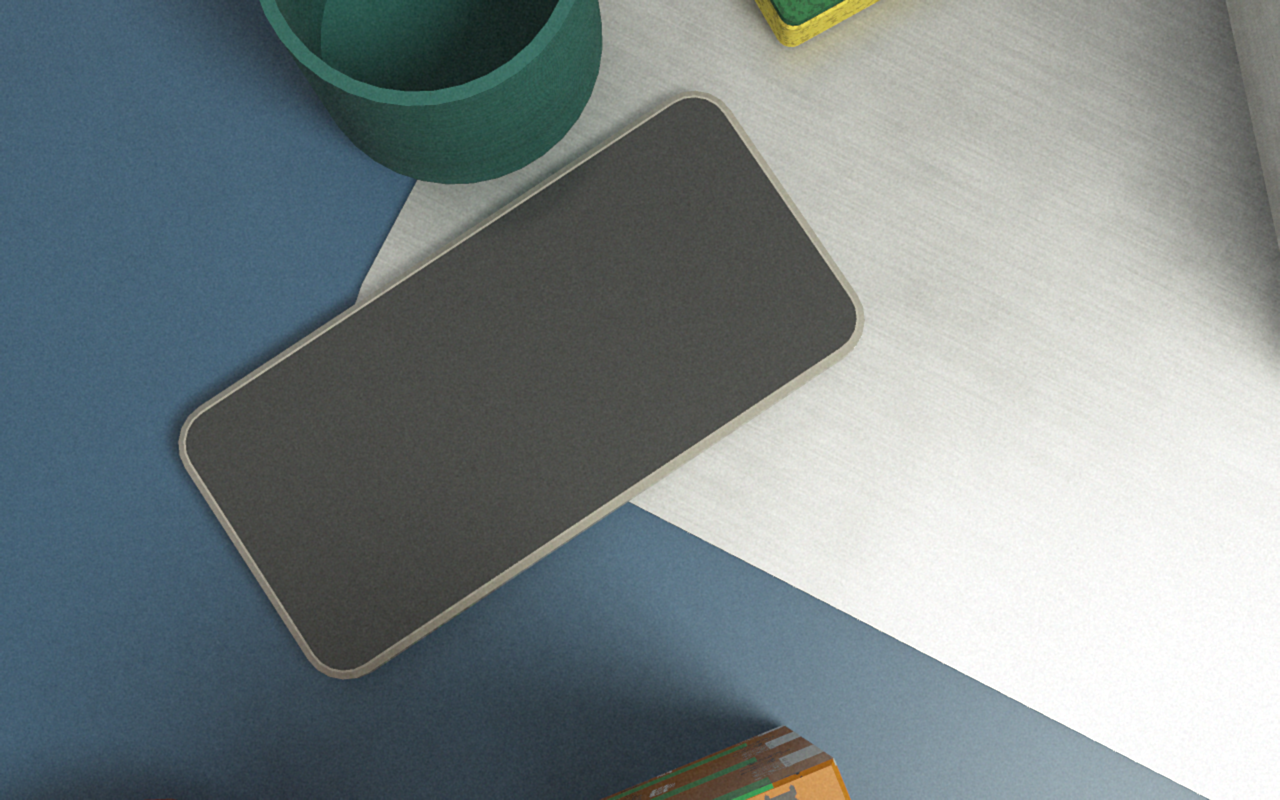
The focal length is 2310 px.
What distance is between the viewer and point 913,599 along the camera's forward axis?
1.776 ft

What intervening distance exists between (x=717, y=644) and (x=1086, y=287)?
0.122 metres

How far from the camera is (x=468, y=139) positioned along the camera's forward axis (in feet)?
1.679

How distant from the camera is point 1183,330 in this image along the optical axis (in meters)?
0.547

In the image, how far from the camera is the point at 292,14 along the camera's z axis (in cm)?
51.3

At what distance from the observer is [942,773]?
0.539 metres

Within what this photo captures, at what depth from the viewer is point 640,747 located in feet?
1.777

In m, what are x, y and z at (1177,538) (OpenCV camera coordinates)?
(0.126, 0.032, 0.541)

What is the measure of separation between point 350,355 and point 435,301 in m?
0.024

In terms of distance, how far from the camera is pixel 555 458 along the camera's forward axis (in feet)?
1.768

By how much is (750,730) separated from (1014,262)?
12.7cm

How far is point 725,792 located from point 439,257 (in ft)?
0.692

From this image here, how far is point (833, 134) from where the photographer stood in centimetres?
55.4

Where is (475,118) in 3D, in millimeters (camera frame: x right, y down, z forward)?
(-35, -60, 495)

